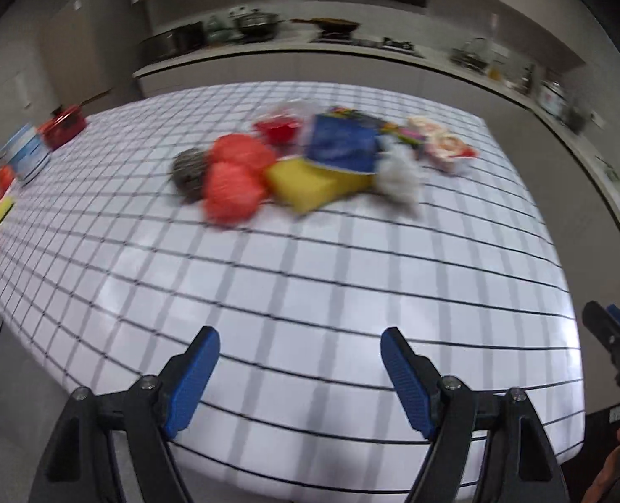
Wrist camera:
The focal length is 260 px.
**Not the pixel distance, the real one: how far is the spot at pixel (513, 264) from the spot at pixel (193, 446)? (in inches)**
Around 13.1 in, point to point.

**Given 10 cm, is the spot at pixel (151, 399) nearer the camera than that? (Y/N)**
Y

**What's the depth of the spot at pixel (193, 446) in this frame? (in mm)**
Estimated at 121 mm.

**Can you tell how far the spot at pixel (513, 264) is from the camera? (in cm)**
Its depth is about 21.2 cm.

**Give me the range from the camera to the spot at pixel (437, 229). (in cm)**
23.5 cm or so.

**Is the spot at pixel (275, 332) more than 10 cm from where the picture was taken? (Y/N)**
Y

